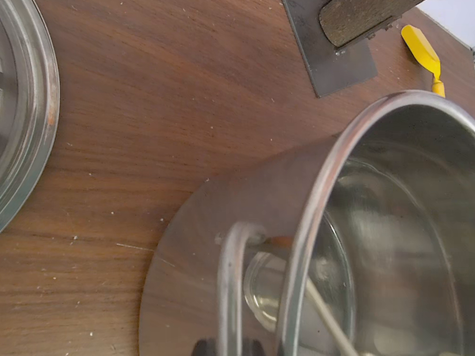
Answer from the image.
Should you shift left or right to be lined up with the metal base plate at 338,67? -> For the metal base plate at 338,67, it's right.
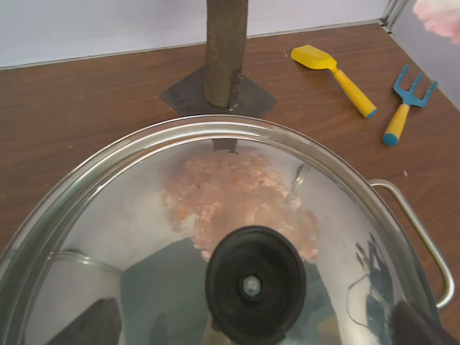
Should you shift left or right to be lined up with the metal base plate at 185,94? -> For the metal base plate at 185,94, it's left.
